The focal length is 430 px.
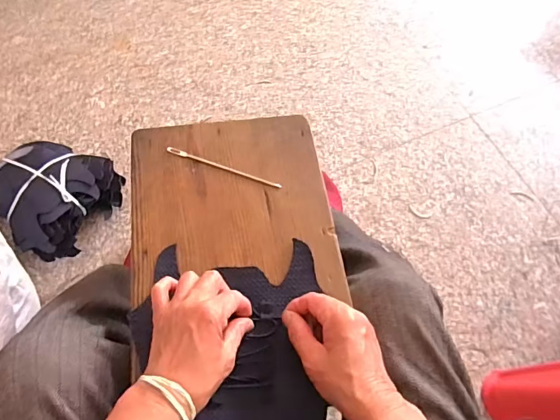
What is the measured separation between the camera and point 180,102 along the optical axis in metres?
1.022

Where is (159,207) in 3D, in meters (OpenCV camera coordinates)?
(-0.142, -0.005, 0.492)

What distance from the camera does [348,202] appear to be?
970mm

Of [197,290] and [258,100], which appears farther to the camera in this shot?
[258,100]

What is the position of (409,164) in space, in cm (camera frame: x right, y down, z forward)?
(29.9, -11.2, 101.9)

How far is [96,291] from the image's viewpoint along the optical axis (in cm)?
56.2

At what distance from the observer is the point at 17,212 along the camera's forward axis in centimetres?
81.6

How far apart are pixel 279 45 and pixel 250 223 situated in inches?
30.75

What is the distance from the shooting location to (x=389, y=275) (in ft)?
1.582

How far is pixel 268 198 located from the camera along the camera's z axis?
508 millimetres

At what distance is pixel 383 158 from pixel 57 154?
28.62 inches

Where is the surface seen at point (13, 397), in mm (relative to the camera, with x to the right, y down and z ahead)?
(-226, 157, 363)

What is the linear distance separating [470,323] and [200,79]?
0.815 metres

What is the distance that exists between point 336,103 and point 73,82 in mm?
669

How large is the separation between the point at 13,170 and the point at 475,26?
127.1cm

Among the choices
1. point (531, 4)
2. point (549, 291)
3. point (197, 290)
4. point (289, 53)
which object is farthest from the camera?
point (531, 4)

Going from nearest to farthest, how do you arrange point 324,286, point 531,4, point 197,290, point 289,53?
point 197,290
point 324,286
point 289,53
point 531,4

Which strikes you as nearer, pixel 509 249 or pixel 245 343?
pixel 245 343

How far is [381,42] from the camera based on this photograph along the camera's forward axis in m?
1.159

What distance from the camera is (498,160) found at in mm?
1048

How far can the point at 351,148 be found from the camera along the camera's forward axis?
1023 millimetres

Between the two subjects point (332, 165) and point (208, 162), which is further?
point (332, 165)

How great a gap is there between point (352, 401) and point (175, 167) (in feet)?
1.023
